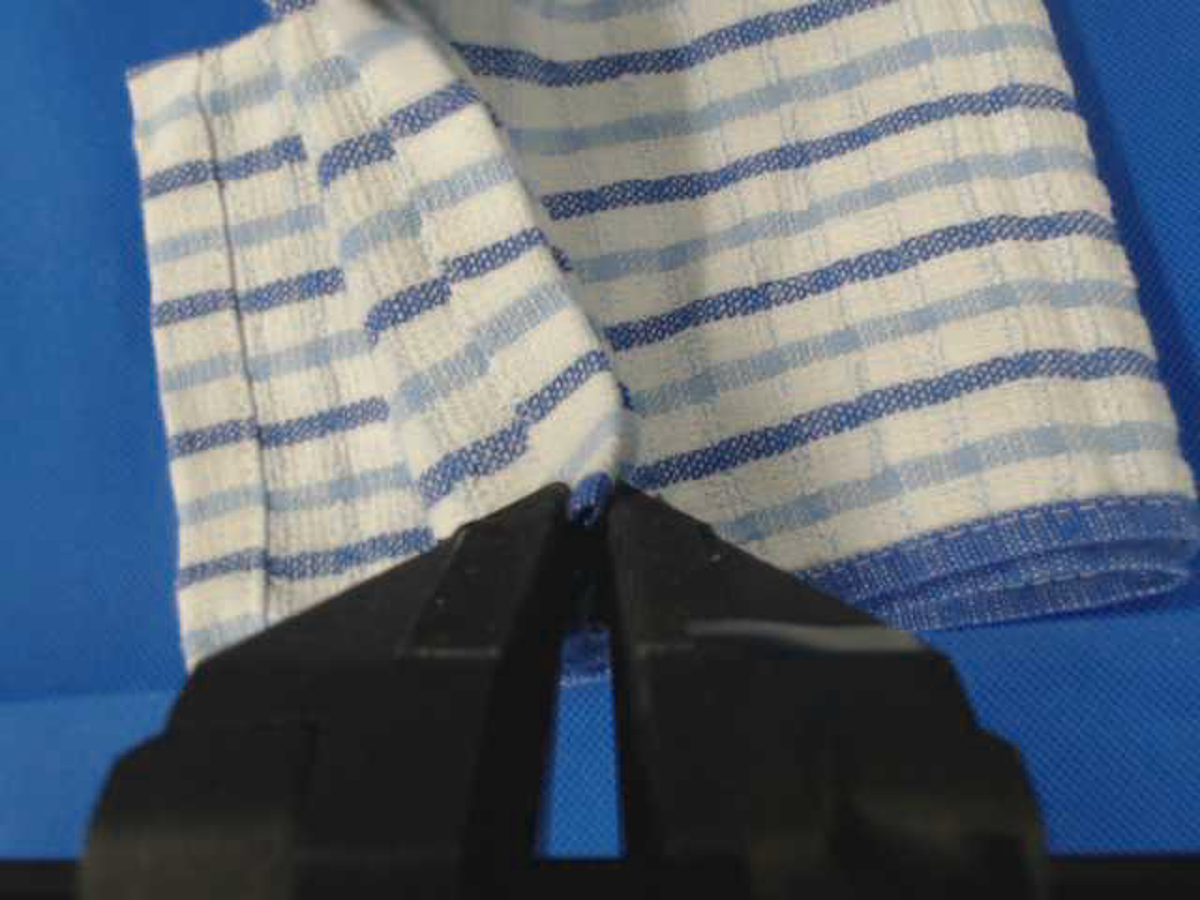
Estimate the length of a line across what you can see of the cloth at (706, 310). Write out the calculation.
True size ≈ 17.7 cm
Edge pixels: (154, 335), (1133, 291)
Apparent size = √((1133 - 154)² + (335 - 291)²) = 980 px
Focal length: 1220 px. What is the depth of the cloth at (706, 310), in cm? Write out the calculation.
Distance = focal length × true size / apparent size = 1220 × 17.7 / 980 = 22.0 cm
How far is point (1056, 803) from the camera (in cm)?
20.4
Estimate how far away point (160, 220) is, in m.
0.24
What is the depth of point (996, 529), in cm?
19.2
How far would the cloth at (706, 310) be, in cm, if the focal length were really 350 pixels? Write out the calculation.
Distance = focal length × true size / apparent size = 350 × 17.7 / 980 = 6.3 cm
